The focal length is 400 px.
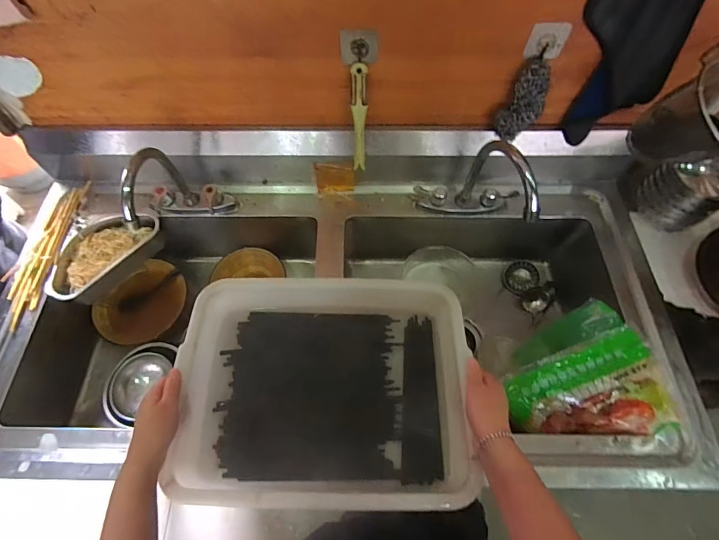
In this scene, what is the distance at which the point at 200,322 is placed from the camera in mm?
585

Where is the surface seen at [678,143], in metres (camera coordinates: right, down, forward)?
(0.480, -0.191, 0.606)

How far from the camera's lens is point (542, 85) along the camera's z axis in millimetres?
625

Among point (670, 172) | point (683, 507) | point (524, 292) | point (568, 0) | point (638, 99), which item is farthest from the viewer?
point (683, 507)

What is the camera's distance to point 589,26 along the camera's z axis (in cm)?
57.5

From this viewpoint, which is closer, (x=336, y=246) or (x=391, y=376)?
(x=391, y=376)

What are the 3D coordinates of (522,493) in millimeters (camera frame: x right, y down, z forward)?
(166, 228, 419)

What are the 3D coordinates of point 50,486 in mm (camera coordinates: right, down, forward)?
(-1160, 807, 1481)

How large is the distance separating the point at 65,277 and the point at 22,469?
1.076 ft

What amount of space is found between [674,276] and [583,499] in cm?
86.3

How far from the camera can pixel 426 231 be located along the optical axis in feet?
3.046

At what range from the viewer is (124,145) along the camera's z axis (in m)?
0.766

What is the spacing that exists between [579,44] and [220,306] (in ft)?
2.252

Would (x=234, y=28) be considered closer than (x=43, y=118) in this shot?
Yes

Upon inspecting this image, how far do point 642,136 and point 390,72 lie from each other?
412 mm

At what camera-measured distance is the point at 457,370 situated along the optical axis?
1.859 ft

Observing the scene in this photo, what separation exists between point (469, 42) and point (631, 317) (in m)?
0.528

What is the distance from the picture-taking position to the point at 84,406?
0.787 meters

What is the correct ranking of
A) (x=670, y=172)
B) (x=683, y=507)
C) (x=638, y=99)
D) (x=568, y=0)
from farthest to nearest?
(x=683, y=507)
(x=670, y=172)
(x=638, y=99)
(x=568, y=0)

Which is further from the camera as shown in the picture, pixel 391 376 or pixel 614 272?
pixel 614 272

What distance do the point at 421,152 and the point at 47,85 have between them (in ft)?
2.189

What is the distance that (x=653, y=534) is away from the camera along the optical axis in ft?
3.865

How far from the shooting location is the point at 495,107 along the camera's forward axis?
0.686 metres
